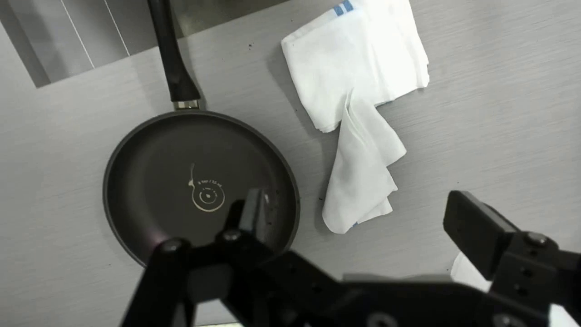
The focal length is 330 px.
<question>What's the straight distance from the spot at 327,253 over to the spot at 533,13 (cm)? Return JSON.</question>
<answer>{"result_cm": 49.8}</answer>
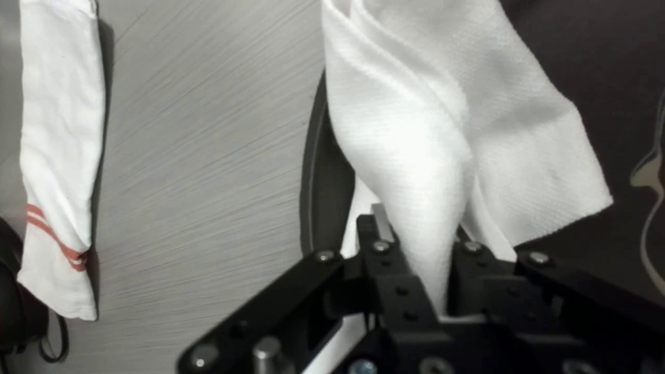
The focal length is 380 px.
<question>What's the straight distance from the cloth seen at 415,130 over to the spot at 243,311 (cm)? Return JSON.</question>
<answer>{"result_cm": 8.6}</answer>
